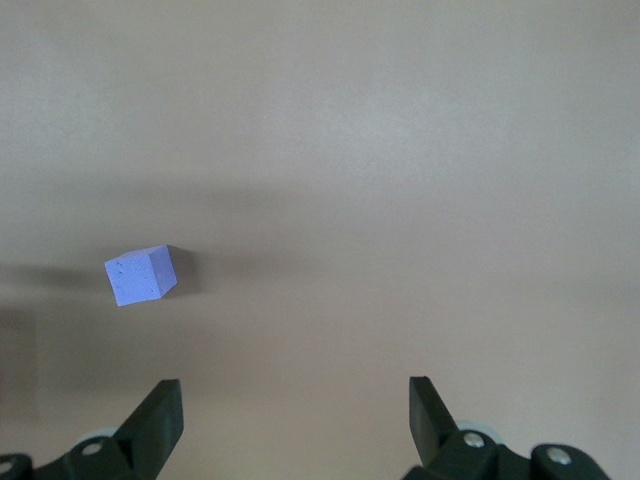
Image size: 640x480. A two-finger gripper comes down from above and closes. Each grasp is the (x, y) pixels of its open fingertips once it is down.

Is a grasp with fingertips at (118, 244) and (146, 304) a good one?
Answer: Yes

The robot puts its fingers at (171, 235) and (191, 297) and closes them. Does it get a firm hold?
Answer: No

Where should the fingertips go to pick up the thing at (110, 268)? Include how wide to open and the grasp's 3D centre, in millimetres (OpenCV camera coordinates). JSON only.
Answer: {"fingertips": [[137, 241], [154, 303]], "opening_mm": 88, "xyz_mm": [-238, 42, 520]}

